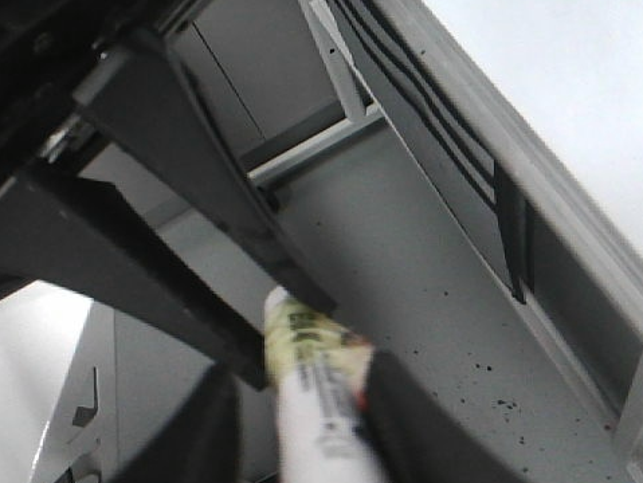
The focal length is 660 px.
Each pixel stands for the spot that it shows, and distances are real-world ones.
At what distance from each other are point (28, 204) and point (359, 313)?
110.7 centimetres

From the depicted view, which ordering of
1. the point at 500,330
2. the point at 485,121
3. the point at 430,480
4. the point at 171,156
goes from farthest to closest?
1. the point at 500,330
2. the point at 485,121
3. the point at 171,156
4. the point at 430,480

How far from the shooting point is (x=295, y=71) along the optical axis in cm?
120.0

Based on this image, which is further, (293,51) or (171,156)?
(293,51)

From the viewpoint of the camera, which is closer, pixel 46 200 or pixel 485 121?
pixel 46 200

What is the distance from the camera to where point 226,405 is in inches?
3.75

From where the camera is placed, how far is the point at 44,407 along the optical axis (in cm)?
45.8

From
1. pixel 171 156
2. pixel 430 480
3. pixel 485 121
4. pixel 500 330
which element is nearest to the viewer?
pixel 430 480

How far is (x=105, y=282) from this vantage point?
0.152m

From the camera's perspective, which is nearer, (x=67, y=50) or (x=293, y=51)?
(x=67, y=50)

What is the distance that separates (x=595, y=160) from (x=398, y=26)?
0.441 ft

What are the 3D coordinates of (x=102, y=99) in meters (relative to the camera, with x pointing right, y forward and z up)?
(-0.045, 0.133, 0.029)

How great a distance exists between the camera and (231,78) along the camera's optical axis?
3.830 ft

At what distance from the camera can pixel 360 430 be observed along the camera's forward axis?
3.68 inches

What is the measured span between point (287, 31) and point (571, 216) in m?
0.932

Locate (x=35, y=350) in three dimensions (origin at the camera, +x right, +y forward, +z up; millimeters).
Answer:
(-200, 458, -76)

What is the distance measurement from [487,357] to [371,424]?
3.523 ft

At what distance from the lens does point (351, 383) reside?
0.105m

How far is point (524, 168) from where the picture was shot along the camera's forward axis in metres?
0.275

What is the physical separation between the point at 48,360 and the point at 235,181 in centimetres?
37.3

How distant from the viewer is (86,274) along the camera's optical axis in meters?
0.151

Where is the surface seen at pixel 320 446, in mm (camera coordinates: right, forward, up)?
(0, 89, -27)

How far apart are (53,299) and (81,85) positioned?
356mm
